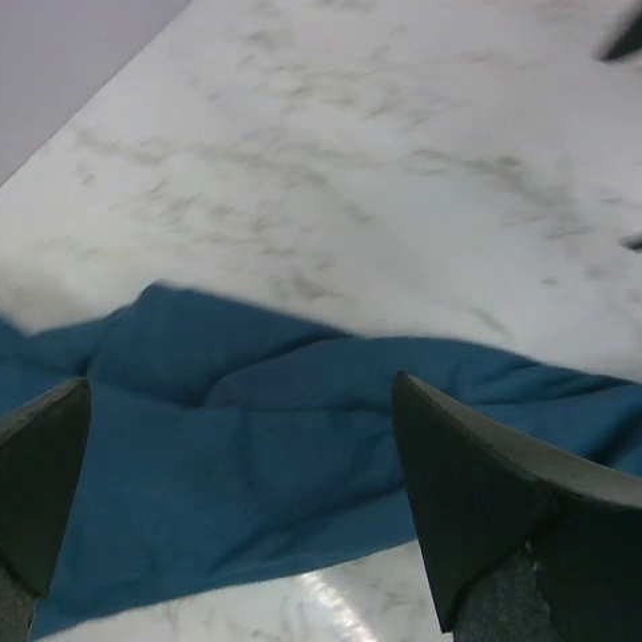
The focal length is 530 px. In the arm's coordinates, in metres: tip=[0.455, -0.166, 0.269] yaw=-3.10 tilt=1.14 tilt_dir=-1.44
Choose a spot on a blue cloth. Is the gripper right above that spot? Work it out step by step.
Blue cloth: pixel (241, 458)
Going straight down, the gripper lands at: (305, 429)
Offset right in the picture: about -0.042 m
Offset up in the picture: about -0.019 m
Picture right, in the arm's axes = (cos(yaw), sin(yaw)) = (cos(-3.10), sin(-3.10)) = (-0.999, -0.042)
Picture up, in the arm's axes = (-sin(yaw), cos(yaw)) = (0.042, -0.999)
Move = offset right * picture right + offset up * picture up = -0.042 * (-0.999, -0.042) + (-0.019) * (0.042, -0.999) = (0.041, 0.021) m
New position = tip + move = (0.455, -0.166) + (0.041, 0.021) = (0.496, -0.145) m
Distance to move = sqrt(0.041^2 + 0.021^2) = 0.046 m
Lined up (within 0.02 m)? 0.046 >= 0.02, so no
